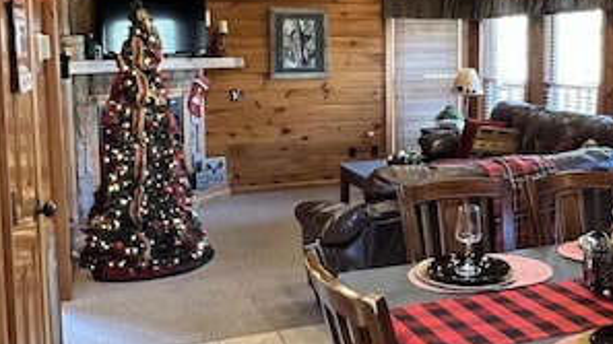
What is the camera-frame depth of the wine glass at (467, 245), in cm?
214.1
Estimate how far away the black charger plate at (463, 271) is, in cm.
215.4
